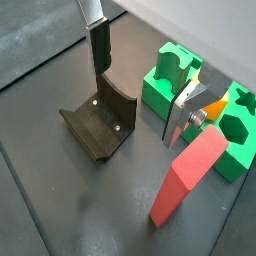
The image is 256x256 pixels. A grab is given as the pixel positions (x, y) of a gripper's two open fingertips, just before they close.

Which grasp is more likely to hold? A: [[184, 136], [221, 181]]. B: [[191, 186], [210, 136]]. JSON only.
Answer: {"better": "A", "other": "finger_hits_object"}

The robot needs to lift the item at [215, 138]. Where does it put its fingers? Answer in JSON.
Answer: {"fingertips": [[175, 150], [207, 192]]}

